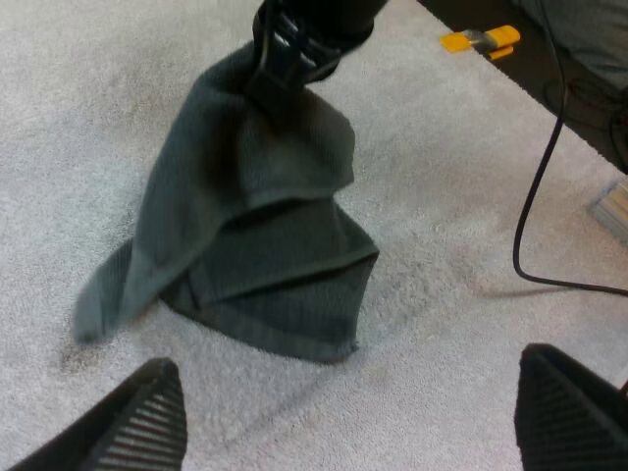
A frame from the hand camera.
1. In terms of depth, which comes first from the camera: the point at (546,425) or the hanging towel at (266,246)?
the point at (546,425)
2. closer one? the point at (606,59) / the point at (272,296)
the point at (272,296)
3. Work out how far the point at (59,312) is from the camera's viewpoint. (Unit: cm) Round it.
roughly 41 centimeters
4. How far away from the viewer does the point at (130,187) sit in cm? Round it.
roughly 48 centimeters
5. the point at (109,241) further from lens than the point at (602,258)
(Y/N)
N
6. How far is the hanging towel at (266,246) to the point at (59,312) in cm? Round it.
roughly 15 centimeters
